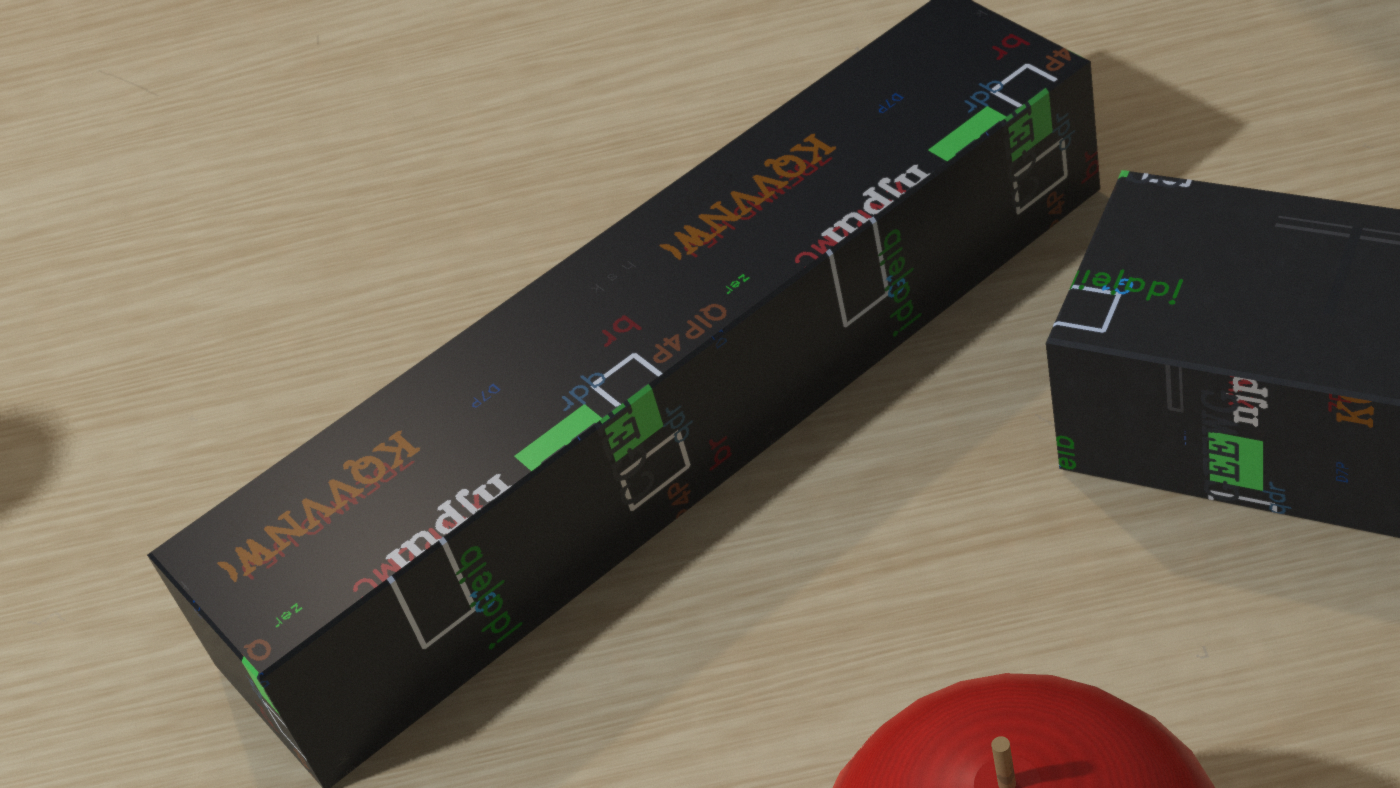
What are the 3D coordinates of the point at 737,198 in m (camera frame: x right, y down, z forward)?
(0.008, -0.039, 0.425)

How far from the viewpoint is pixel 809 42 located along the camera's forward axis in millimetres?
516

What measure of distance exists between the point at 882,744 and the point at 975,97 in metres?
0.17

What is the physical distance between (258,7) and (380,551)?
0.797 feet

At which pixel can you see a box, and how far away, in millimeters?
[630, 381], 396 millimeters

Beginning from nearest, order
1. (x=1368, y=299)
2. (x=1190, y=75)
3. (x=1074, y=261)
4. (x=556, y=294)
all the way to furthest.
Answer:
(x=1368, y=299) → (x=556, y=294) → (x=1074, y=261) → (x=1190, y=75)

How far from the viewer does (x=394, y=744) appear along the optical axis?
1.301 feet

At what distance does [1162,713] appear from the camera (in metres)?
0.37

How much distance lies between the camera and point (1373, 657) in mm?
368

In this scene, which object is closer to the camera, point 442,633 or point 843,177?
point 442,633

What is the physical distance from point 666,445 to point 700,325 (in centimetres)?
2.4

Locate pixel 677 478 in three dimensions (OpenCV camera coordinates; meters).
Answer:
(-0.004, 0.017, 0.413)

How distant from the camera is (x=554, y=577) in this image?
1.325 ft

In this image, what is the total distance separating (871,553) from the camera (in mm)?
405

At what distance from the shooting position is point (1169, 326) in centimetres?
37.9

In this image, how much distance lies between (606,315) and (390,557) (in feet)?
0.22

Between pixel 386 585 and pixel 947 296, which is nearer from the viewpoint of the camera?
pixel 386 585

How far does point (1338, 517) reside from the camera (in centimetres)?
38.6
